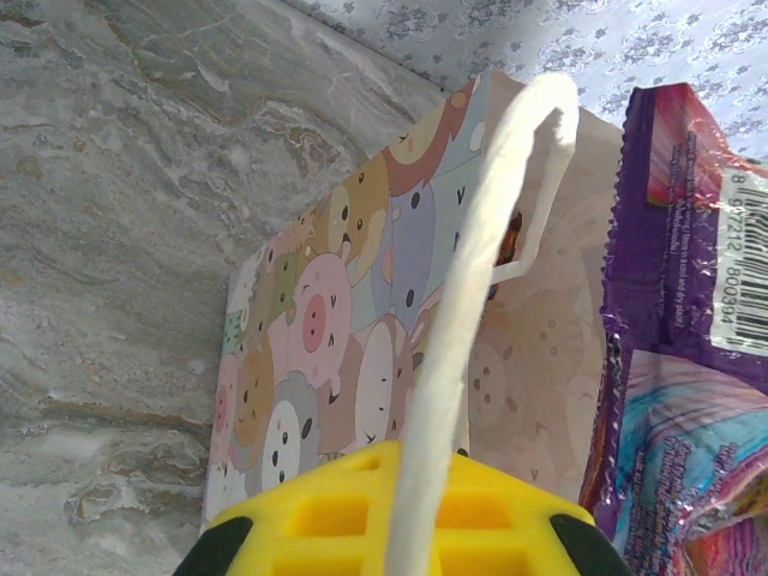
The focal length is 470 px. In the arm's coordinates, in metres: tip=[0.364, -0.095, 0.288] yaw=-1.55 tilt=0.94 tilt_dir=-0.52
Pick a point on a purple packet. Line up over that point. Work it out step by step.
Purple packet: at (678, 361)
Where the gripper would land: (161, 449)
Gap right in the picture ≈ 0.036 m
Gap up in the picture ≈ 0.018 m
Picture right, in the arm's axes = (cos(yaw), sin(yaw)) = (cos(-1.55), sin(-1.55)) = (0.021, -1.000)
Picture up, in the arm's axes = (-sin(yaw), cos(yaw)) = (1.000, 0.021)
Move = gap right × picture right + gap up × picture up = 0.036 × (0.021, -1.000) + 0.018 × (1.000, 0.021) = (0.019, -0.036) m
Goal = tip + move = (0.364, -0.095) + (0.019, -0.036) = (0.383, -0.131) m
Length of the move = √(0.019² + (-0.036)²) = 0.041 m
Lined up before the move (within 0.02 m)? 0.041 ≥ 0.02, so no
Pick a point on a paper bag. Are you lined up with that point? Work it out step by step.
Paper bag: at (325, 348)
Where the gripper would land: (161, 449)
Gap right in the picture ≈ 0.028 m
Gap up in the picture ≈ 0.041 m
Picture right, in the arm's axes = (cos(yaw), sin(yaw)) = (cos(-1.55), sin(-1.55)) = (0.021, -1.000)
Picture up, in the arm's axes = (-sin(yaw), cos(yaw)) = (1.000, 0.021)
Move = gap right × picture right + gap up × picture up = 0.028 × (0.021, -1.000) + 0.041 × (1.000, 0.021) = (0.042, -0.027) m
Goal = tip + move = (0.364, -0.095) + (0.042, -0.027) = (0.406, -0.122) m
Length of the move = √(0.042² + (-0.027)²) = 0.050 m
Lined up (within 0.02 m)? 0.050 ≥ 0.02, so no
